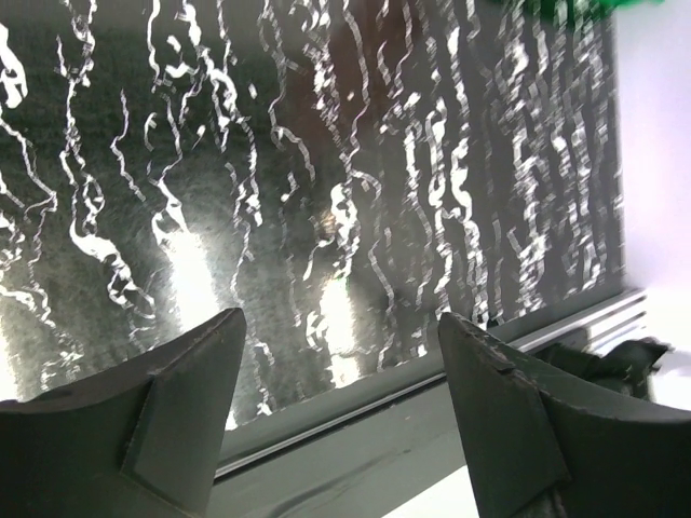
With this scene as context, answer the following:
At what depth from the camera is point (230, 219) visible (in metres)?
0.361

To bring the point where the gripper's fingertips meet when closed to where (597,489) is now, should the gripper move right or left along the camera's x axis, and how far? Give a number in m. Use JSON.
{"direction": "right", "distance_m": 0.038}

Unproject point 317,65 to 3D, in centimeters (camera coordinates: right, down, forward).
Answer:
(-2.8, -18.8, 39.8)

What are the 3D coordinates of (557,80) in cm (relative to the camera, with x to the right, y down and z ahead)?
(30.6, -26.5, 60.5)

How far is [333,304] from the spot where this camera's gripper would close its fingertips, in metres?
0.272

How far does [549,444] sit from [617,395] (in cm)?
1.8

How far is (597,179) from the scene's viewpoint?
676mm

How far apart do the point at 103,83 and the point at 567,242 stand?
0.623 m

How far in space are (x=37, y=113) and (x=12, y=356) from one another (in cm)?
16.7

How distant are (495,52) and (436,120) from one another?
0.143 m

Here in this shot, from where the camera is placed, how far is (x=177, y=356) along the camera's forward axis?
0.095 m

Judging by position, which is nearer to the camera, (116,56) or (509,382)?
(509,382)

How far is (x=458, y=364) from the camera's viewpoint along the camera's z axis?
12.8 cm

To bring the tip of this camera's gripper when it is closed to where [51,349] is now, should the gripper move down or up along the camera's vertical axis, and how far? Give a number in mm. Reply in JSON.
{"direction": "down", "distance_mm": 42}

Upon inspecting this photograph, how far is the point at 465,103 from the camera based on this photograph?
0.507m

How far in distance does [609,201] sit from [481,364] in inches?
28.86

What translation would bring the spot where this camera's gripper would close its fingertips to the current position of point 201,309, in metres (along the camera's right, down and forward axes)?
(-0.120, 0.019, 0.202)

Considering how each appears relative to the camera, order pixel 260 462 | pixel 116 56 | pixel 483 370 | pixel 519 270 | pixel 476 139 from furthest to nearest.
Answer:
pixel 519 270 → pixel 476 139 → pixel 260 462 → pixel 116 56 → pixel 483 370

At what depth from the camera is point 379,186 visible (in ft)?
1.454

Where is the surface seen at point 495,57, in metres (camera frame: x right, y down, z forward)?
(0.188, -0.261, 0.531)

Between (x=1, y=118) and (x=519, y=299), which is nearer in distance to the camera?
(x=1, y=118)

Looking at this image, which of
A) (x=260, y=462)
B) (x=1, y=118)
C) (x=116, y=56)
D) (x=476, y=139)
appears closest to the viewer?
(x=1, y=118)

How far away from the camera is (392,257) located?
1.502ft

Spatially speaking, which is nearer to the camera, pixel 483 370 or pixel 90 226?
pixel 483 370

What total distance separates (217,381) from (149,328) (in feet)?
0.801

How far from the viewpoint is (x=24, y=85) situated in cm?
28.1

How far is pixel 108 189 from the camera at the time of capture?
311 millimetres
